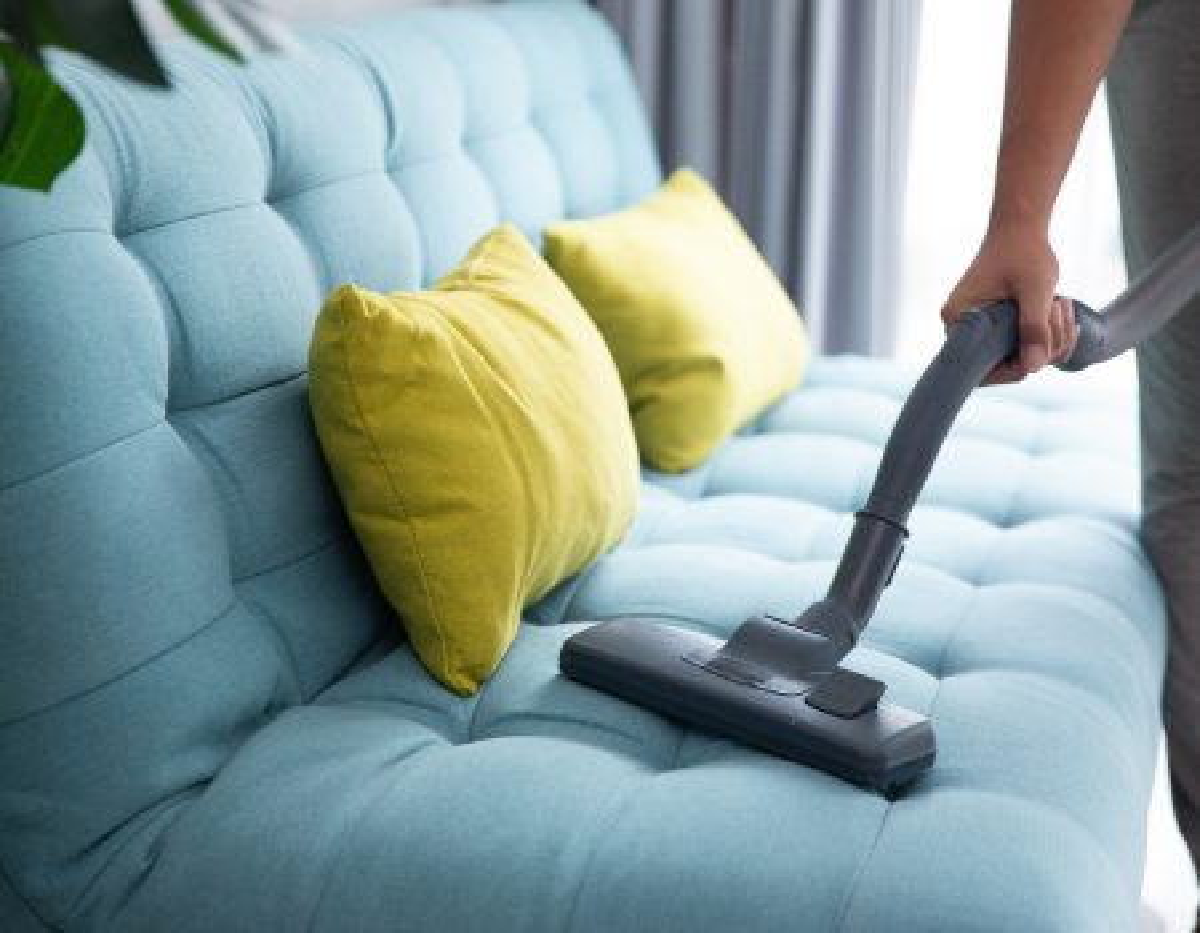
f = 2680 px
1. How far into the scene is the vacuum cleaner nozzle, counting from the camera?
Around 2.13 m
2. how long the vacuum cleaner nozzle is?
Around 0.30 m
